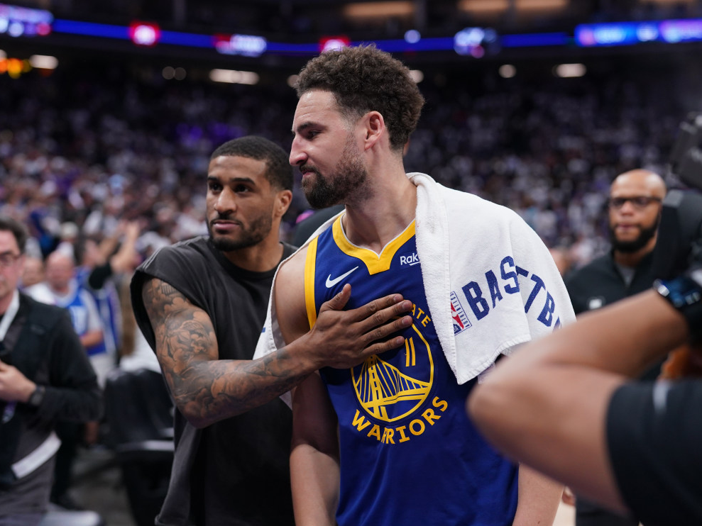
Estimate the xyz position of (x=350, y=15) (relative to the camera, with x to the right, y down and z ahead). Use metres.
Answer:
(-0.03, -9.34, 27.88)

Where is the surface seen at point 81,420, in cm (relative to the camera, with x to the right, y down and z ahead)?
(-125, 73, 340)

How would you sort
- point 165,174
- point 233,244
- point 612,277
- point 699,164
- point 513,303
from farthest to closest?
1. point 165,174
2. point 612,277
3. point 233,244
4. point 513,303
5. point 699,164

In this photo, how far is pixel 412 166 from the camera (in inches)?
1017

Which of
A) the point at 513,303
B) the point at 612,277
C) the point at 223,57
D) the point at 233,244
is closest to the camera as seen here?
the point at 513,303

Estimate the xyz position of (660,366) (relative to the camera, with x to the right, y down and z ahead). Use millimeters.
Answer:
(1499, 504, 3624)

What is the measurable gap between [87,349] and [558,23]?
2243 cm

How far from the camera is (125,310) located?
598 centimetres

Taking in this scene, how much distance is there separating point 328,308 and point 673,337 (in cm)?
105

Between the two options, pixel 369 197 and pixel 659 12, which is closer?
pixel 369 197

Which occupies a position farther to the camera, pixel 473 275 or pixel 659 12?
pixel 659 12

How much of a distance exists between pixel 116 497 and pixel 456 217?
193 inches

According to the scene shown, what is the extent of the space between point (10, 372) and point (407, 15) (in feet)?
87.2

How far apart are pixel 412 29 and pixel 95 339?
22162mm

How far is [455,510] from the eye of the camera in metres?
1.81

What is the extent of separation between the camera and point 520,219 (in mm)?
1953

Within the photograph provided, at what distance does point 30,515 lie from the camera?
3.23m

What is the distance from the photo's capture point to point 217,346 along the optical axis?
2.47 meters

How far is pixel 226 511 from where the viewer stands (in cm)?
244

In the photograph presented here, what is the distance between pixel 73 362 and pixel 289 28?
25080 mm

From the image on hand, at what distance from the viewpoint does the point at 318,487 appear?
2066 millimetres

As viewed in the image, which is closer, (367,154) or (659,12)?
(367,154)

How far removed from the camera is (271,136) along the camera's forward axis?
27.2m
